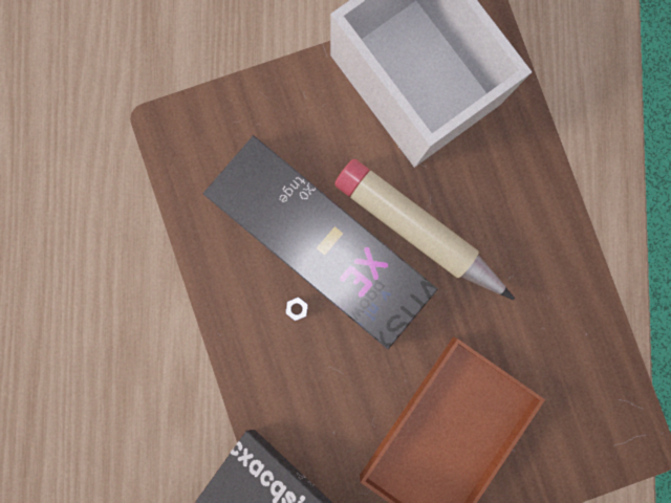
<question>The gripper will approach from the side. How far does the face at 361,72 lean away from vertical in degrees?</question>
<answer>about 0°</answer>
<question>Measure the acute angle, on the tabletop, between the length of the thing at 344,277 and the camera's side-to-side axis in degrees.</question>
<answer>about 40°</answer>
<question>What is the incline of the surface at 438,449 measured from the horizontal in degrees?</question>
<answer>about 0°</answer>
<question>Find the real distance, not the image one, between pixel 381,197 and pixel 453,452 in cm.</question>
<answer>about 13.2 centimetres</answer>
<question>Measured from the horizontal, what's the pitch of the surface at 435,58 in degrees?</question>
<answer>about 0°</answer>
